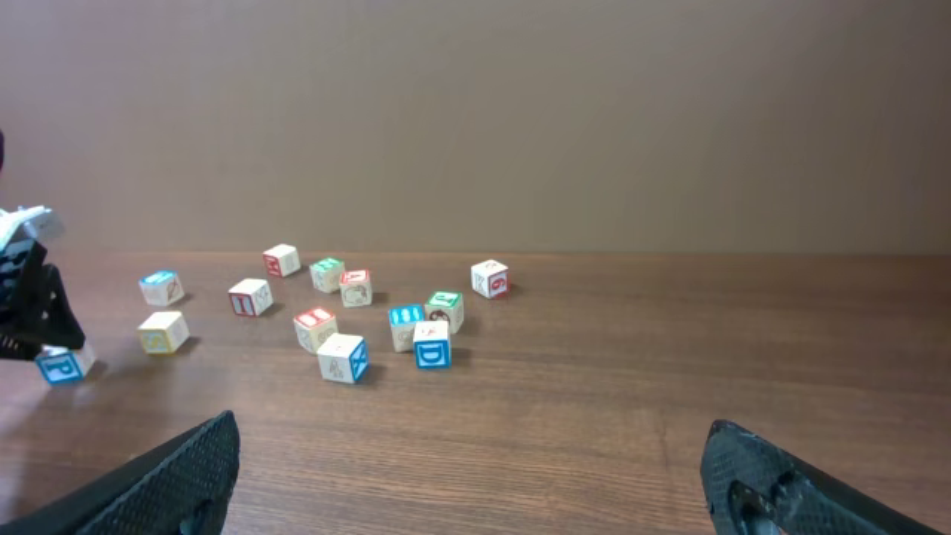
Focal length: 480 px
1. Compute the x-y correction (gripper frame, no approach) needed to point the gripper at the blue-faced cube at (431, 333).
3.6cm left, 15.2cm down
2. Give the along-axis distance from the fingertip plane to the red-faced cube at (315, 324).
About 30.3cm
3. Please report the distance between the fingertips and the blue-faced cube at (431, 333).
About 31.9cm
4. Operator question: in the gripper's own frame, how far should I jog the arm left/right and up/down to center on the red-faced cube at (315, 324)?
14.3cm left, 15.9cm down
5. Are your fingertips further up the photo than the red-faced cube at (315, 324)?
No
